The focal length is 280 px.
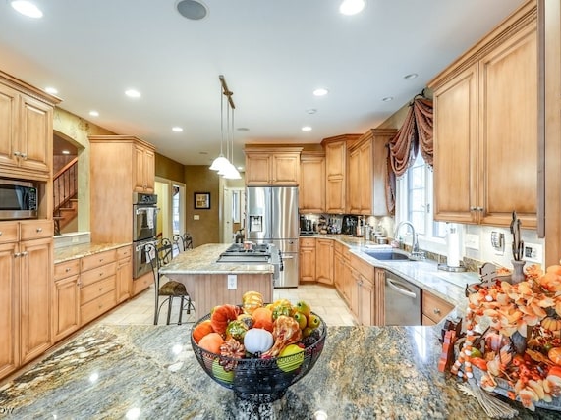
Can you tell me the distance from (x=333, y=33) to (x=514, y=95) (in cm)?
126

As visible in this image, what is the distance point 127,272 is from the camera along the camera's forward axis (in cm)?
422

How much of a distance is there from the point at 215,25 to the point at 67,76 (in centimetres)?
182

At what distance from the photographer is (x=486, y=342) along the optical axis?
0.88 metres

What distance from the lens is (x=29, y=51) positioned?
2346 mm

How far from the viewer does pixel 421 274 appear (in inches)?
88.7

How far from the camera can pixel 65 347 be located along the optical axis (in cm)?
108

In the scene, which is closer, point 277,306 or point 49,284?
point 277,306

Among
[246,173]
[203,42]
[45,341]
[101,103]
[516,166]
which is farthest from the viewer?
[246,173]

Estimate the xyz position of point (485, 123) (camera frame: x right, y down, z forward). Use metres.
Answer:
(1.28, -0.54, 1.81)

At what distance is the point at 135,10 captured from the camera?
1.85 m

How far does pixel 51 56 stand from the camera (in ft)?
7.96

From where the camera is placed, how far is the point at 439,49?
2.40 metres

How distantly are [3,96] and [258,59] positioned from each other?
2.11 metres

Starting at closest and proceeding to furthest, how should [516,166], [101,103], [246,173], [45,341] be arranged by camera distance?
[516,166], [45,341], [101,103], [246,173]

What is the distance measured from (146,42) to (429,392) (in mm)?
2748

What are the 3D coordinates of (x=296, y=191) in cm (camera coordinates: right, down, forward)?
(28, -33, 522)

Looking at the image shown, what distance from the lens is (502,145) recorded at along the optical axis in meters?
1.69

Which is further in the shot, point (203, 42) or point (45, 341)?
point (45, 341)

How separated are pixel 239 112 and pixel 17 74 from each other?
2337mm

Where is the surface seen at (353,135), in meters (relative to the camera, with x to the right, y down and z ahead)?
(1.30, -1.34, 5.17)

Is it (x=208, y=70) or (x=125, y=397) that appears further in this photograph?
(x=208, y=70)

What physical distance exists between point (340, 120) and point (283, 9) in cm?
258
